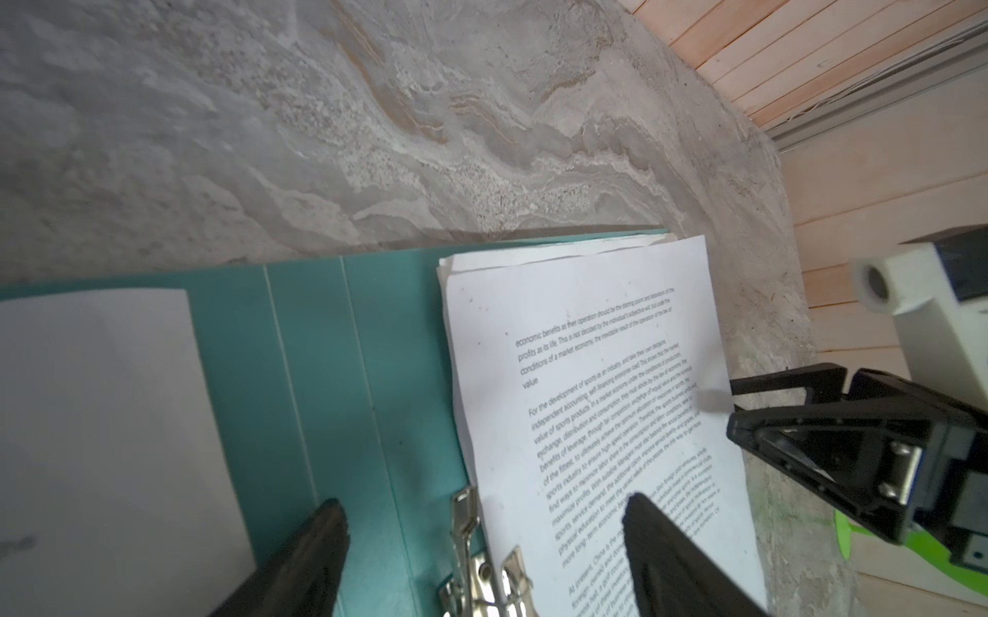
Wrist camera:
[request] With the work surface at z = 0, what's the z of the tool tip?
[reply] 0.031 meters.
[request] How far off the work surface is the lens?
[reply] 0.112 meters.
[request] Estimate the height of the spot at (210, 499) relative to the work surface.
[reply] 0.000 meters.
